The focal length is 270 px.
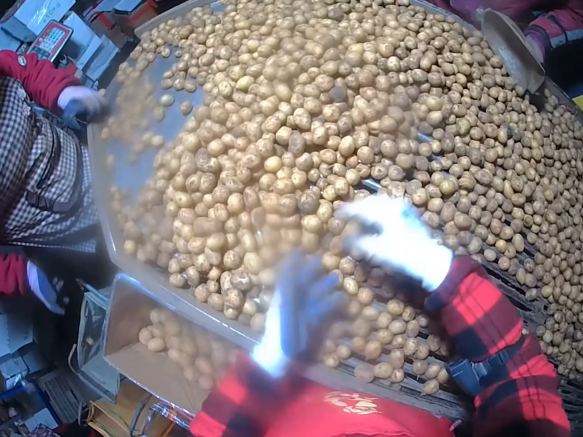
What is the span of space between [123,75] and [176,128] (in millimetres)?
320

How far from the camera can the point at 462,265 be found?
0.276 m

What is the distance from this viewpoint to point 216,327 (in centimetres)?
46.0

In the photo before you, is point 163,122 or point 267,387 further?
point 163,122

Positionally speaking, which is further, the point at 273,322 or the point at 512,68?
the point at 512,68

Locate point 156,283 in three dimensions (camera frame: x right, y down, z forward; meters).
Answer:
(-0.282, 0.126, 0.496)

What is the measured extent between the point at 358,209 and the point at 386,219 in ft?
0.140

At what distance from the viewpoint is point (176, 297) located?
0.479m

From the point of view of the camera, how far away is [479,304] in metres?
0.253

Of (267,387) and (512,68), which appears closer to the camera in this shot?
(267,387)

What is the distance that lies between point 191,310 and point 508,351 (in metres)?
0.529

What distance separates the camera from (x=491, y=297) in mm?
258

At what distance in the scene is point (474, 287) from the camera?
0.864ft

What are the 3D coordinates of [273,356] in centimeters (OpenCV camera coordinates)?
(-2.6, 18.2, 32.6)

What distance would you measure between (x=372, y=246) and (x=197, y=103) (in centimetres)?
53.1

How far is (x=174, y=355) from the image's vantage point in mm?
629

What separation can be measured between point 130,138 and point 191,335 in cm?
54.3

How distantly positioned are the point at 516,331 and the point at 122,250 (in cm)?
74.4

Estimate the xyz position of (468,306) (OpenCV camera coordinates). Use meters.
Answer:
(0.210, 0.099, 0.258)

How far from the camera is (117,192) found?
0.560 metres

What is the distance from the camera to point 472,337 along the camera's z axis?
25.4cm
